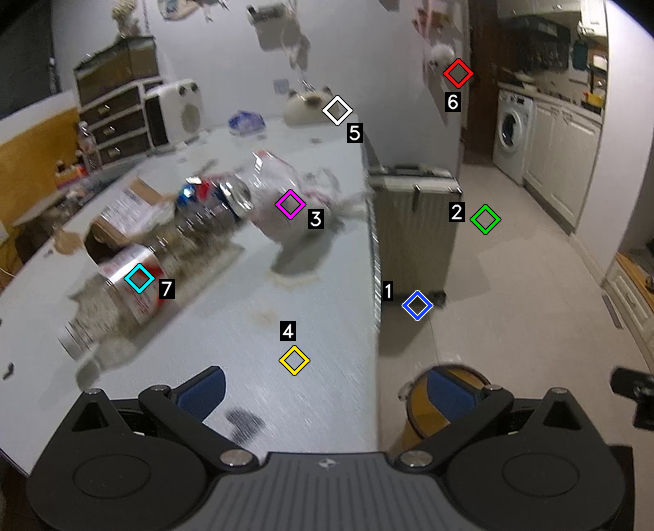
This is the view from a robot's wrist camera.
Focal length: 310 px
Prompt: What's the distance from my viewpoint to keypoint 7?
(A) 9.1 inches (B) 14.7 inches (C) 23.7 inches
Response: A

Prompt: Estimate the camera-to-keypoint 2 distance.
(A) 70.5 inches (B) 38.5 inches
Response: A

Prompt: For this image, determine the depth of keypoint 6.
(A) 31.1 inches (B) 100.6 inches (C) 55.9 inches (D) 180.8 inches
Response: A

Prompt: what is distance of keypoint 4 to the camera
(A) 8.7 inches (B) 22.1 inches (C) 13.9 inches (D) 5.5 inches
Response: A

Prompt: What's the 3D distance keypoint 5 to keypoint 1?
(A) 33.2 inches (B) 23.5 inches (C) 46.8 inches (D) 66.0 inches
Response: A

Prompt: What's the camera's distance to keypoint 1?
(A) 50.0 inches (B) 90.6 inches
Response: A

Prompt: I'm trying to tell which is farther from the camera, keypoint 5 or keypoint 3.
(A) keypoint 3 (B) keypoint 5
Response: B

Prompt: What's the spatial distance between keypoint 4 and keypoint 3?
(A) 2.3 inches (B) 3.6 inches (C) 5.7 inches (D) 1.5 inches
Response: C

